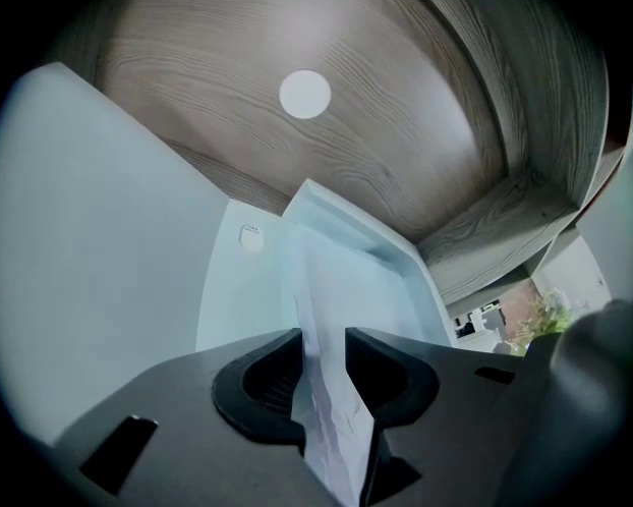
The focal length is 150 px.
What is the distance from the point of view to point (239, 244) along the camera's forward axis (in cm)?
12.2

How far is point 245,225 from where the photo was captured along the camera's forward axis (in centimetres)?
13.6

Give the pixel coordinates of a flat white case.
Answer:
(113,248)

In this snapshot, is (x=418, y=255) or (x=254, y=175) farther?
(x=418, y=255)

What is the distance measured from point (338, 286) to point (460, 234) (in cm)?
24.2

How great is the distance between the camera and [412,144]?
0.142 m

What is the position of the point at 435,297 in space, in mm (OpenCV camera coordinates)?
(162, 61, 175)

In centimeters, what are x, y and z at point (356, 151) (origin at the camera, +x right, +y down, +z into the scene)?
(4.6, -11.8, 15.5)

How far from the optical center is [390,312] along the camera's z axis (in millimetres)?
179

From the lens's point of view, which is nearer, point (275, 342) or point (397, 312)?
point (275, 342)

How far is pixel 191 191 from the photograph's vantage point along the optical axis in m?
0.101

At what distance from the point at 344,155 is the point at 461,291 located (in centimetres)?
26.2

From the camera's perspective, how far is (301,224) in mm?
167

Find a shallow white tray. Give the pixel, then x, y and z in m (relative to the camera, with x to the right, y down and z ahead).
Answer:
(383,275), at (0.096, 0.032, 0.210)

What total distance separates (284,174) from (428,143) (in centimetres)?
18.4

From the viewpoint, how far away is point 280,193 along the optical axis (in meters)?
0.192

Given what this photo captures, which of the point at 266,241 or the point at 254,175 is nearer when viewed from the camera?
the point at 266,241

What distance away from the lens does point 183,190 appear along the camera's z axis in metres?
0.094

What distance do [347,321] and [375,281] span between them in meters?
0.074
